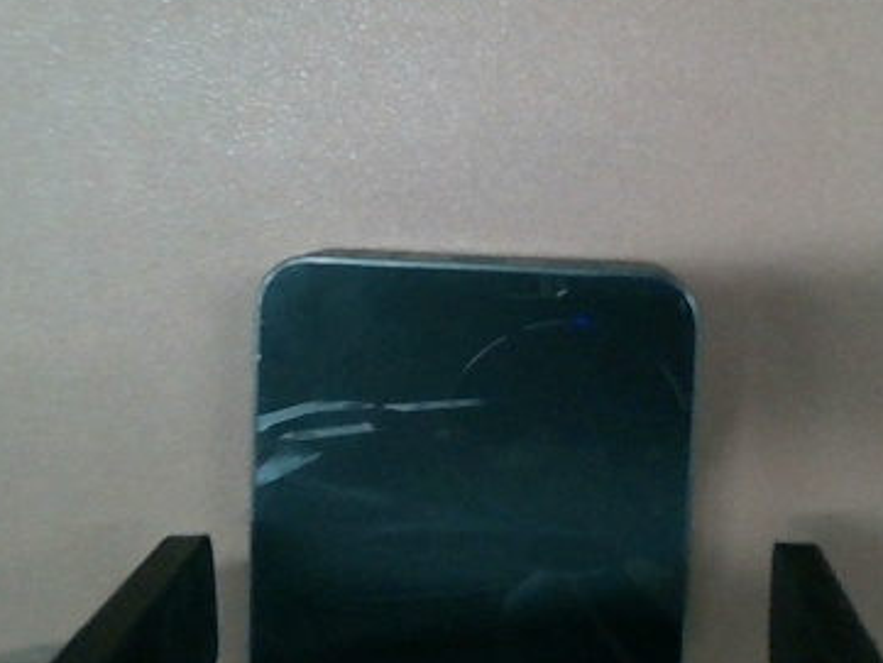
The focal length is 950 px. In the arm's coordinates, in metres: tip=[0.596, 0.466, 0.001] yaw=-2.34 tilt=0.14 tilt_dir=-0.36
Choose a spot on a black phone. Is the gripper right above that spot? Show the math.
Black phone: pixel (470, 463)
Spot straight below the gripper: (501, 566)
Offset right in the picture ≈ -0.004 m
Offset up in the picture ≈ 0.020 m
Picture right, in the arm's axes = (cos(yaw), sin(yaw)) = (cos(-2.34), sin(-2.34)) = (-0.696, -0.718)
Picture up, in the arm's axes = (-sin(yaw), cos(yaw)) = (0.718, -0.696)
Move = offset right · picture right + offset up · picture up = -0.004 · (-0.696, -0.718) + 0.020 · (0.718, -0.696) = (0.017, -0.011) m
Goal = tip + move = (0.596, 0.466) + (0.017, -0.011) = (0.613, 0.455) m
Distance to move = √(0.017² + (-0.011)²) = 0.02025 m
Lined up (within 0.02 m)? 0.02025 ≥ 0.02, so no
